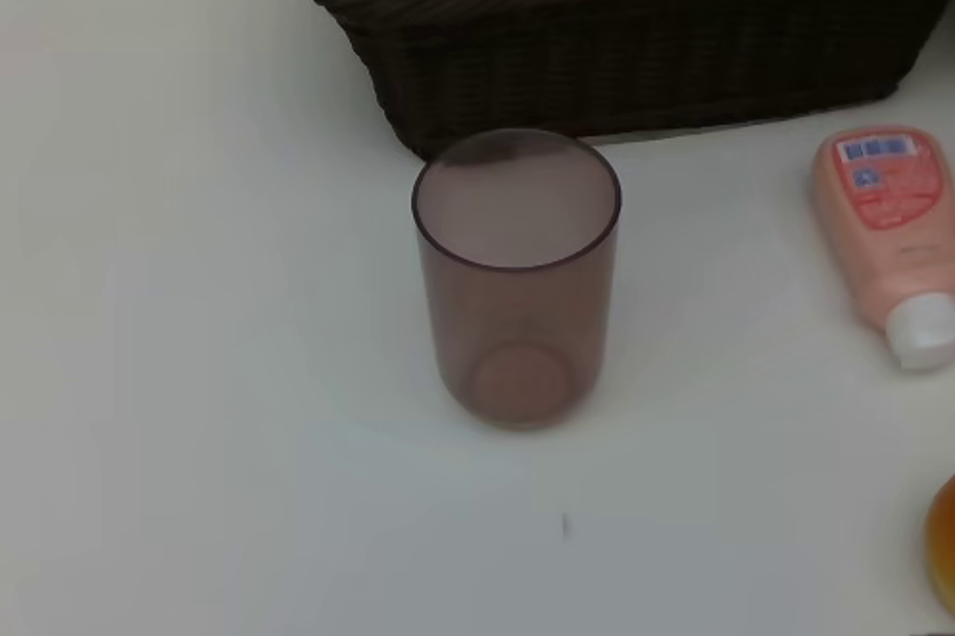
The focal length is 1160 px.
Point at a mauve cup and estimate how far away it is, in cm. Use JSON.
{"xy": [515, 208], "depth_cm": 41.0}
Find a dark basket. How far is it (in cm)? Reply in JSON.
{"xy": [579, 33], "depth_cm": 46.8}
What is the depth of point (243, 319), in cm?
47.4
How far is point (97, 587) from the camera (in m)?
0.401
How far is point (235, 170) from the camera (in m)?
0.529
